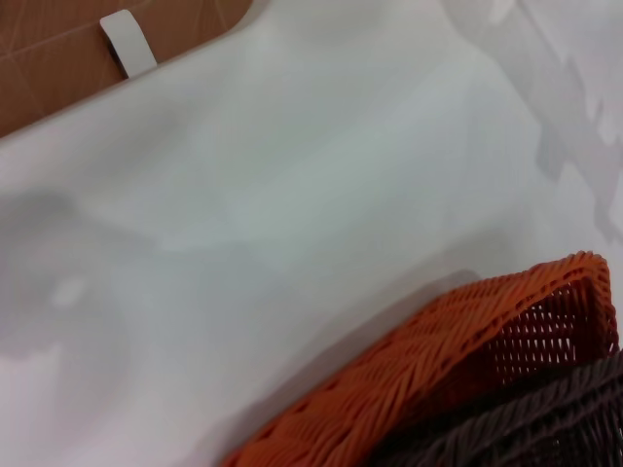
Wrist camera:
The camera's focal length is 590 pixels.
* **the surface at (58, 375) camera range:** 23 cm.
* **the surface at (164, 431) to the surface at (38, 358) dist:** 7 cm.
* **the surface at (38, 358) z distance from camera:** 23 cm.
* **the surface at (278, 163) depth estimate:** 29 cm.
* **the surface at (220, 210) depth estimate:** 27 cm.
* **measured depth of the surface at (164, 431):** 27 cm.
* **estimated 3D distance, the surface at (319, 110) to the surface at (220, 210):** 8 cm.
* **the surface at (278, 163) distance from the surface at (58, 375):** 14 cm.
